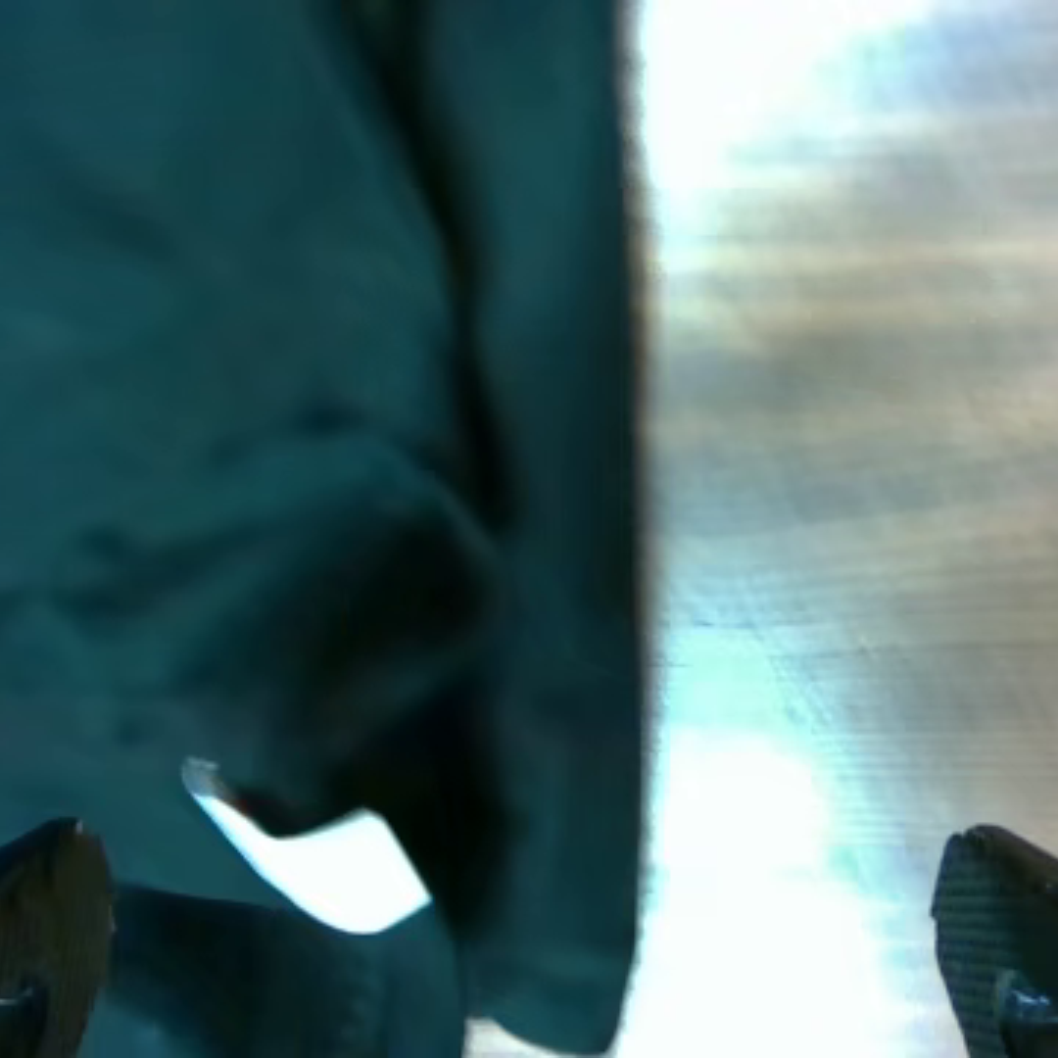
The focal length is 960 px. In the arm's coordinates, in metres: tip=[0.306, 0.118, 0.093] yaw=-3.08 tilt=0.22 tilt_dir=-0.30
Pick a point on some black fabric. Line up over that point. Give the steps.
Black fabric: at (107, 292)
Spot straight below the gripper: (629, 527)
Error right in the picture ≈ -0.107 m
Error up in the picture ≈ 0.044 m
Picture right, in the arm's axes = (cos(yaw), sin(yaw)) = (cos(-3.08), sin(-3.08)) = (-0.998, -0.062)
Picture up, in the arm's axes = (-sin(yaw), cos(yaw)) = (0.062, -0.998)
Move = error right × picture right + error up × picture up = -0.107 × (-0.998, -0.062) + 0.044 × (0.062, -0.998) = (0.110, -0.037) m
Target = tip + move = (0.306, 0.118) + (0.110, -0.037) = (0.416, 0.081) m
Length of the move = √(0.110² + (-0.037)²) = 0.116 m
Lined up already (within 0.02 m)? 0.116 ≥ 0.02, so no
